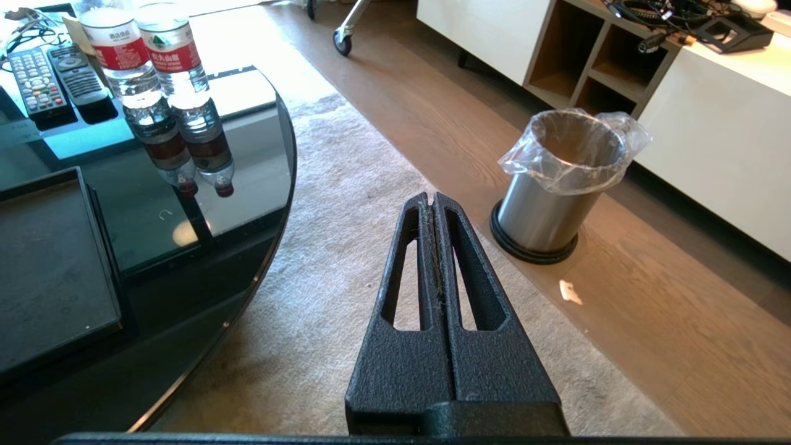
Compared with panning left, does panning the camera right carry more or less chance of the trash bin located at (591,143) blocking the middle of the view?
more
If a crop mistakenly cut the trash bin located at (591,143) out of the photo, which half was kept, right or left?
left
